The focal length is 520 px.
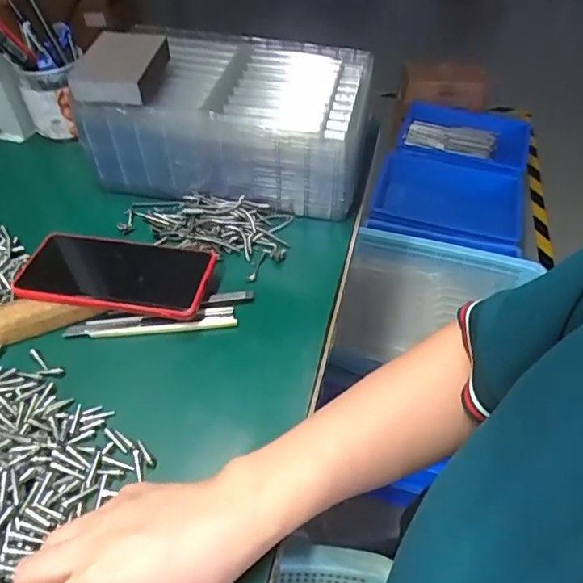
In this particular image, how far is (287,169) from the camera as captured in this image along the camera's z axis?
489 millimetres

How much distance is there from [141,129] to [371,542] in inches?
17.81

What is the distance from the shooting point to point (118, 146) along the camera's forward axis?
503 mm

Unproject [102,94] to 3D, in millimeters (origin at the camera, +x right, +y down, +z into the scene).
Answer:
(-170, -178, 465)

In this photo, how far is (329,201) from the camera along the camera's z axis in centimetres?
51.2

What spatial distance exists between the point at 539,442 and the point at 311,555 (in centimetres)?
25.1

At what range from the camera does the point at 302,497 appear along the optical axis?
0.293m

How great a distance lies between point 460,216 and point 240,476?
1.431 metres

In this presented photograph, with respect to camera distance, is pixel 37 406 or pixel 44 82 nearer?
pixel 37 406

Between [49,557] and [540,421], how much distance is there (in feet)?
0.833

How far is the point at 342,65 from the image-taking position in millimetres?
543

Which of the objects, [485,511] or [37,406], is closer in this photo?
[485,511]

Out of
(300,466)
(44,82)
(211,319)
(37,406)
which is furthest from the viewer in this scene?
(44,82)

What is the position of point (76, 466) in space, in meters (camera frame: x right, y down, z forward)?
(-0.147, 0.119, 0.351)

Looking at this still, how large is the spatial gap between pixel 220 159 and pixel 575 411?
0.387m

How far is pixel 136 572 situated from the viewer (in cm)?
25.8

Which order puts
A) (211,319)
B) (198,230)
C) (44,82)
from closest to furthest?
(211,319) < (198,230) < (44,82)

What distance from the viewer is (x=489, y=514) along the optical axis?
0.652 feet

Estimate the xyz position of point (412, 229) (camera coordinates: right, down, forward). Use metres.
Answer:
(0.308, -0.158, 1.314)

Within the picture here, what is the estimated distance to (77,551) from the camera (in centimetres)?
26.6

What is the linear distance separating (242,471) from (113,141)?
0.352 metres

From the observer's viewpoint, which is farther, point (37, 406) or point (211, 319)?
point (211, 319)

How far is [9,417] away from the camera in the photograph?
0.369 meters
